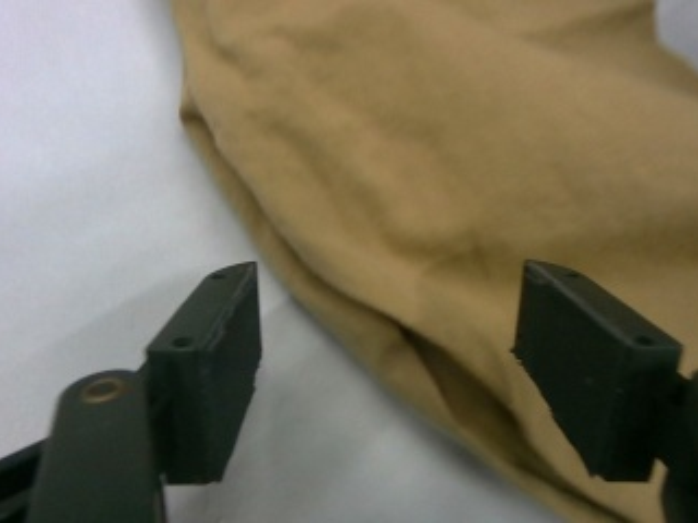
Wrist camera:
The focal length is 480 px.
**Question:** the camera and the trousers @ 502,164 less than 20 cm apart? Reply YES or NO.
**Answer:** YES

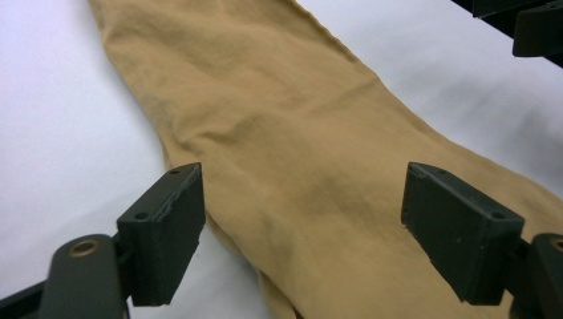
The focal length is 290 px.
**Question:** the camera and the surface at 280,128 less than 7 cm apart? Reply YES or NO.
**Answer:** NO

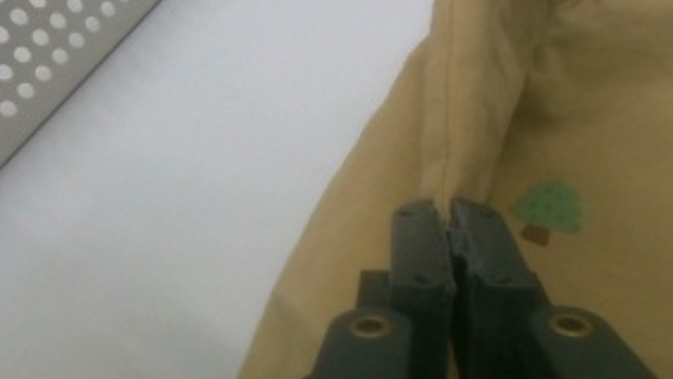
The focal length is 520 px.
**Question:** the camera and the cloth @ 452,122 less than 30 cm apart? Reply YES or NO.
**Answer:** YES

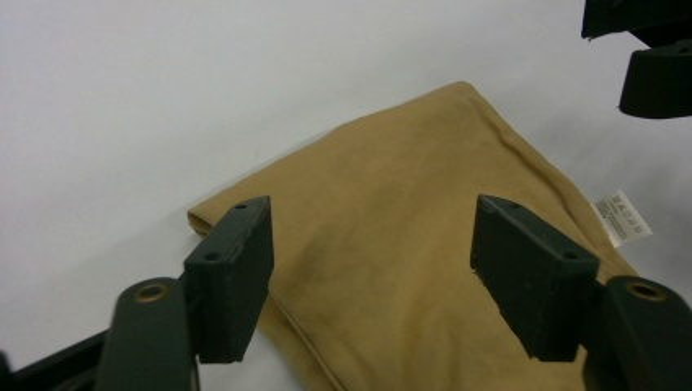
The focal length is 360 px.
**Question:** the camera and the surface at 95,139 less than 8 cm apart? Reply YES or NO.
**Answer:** NO

